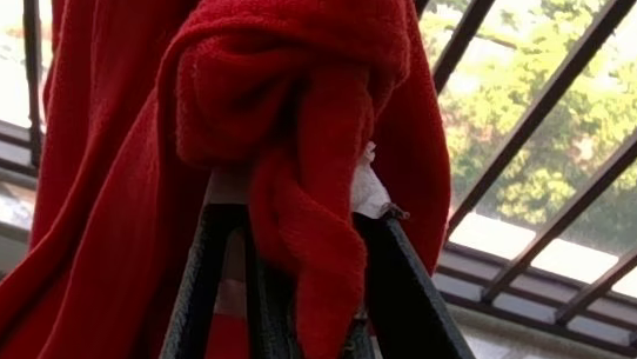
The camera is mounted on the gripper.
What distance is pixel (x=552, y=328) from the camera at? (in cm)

120.7 cm

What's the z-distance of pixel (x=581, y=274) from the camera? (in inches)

47.9 in

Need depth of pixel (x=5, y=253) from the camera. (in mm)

1278 mm

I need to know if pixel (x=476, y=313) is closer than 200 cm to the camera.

yes

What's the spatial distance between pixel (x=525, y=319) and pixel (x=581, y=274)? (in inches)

4.2 in

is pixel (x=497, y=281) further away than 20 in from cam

yes

